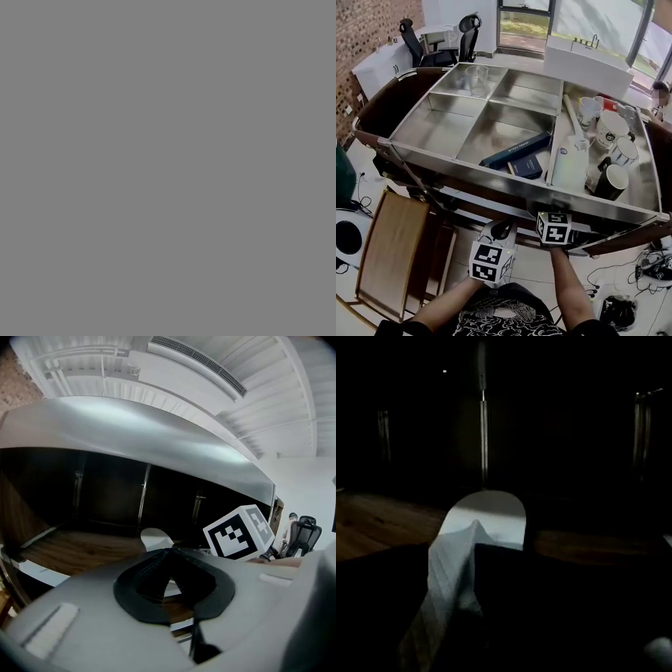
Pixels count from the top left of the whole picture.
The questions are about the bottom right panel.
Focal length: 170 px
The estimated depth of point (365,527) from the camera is twenty-three centimetres.
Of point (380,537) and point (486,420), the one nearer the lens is point (380,537).
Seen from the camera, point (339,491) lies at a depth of thirty-three centimetres.
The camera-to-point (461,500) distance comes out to thirty centimetres.
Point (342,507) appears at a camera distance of twenty-six centimetres.
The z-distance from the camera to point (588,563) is twenty-three centimetres.
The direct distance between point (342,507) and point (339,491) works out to twelve centimetres.
